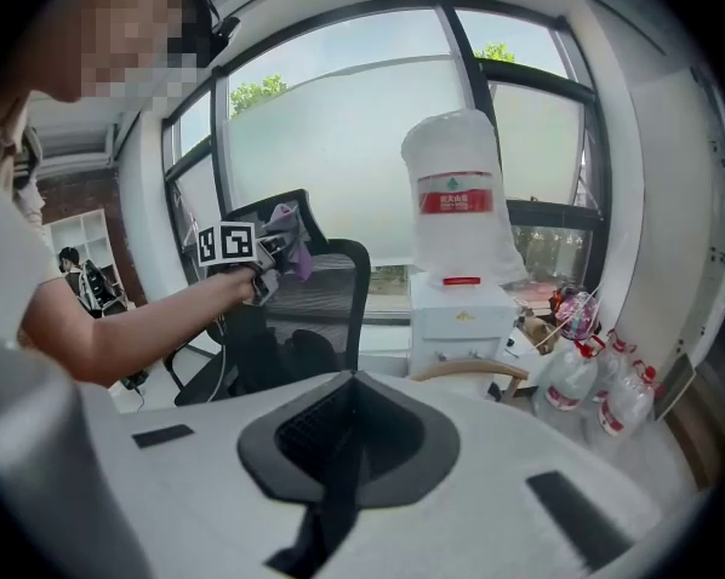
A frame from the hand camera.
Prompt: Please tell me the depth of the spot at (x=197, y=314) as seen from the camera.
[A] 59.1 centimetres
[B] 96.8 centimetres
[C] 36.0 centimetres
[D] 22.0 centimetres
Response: D

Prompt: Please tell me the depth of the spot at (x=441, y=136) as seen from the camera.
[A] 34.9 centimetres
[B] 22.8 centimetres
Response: A

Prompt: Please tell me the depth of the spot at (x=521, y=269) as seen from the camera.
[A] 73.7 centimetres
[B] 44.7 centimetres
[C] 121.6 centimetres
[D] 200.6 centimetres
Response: B

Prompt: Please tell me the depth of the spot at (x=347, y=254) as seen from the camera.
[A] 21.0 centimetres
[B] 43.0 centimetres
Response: B

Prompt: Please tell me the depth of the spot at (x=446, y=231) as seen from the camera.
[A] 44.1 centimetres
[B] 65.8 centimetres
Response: A

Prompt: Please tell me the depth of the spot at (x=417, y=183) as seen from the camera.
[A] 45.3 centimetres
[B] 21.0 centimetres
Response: A

